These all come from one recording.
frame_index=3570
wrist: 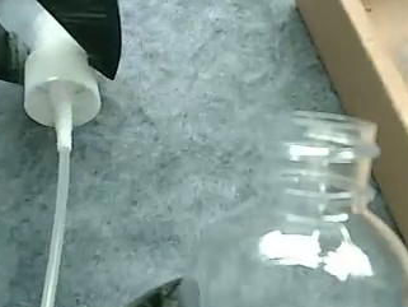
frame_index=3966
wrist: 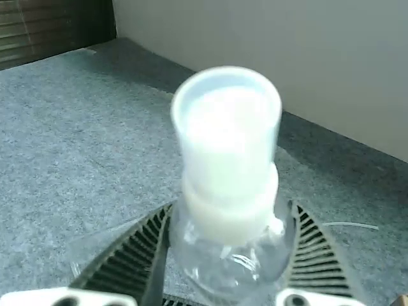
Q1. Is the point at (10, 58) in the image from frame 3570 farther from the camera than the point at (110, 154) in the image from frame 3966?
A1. no

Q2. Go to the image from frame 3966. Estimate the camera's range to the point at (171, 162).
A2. ~39.0 cm

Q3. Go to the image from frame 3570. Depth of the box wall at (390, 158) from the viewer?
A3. ~15.2 cm

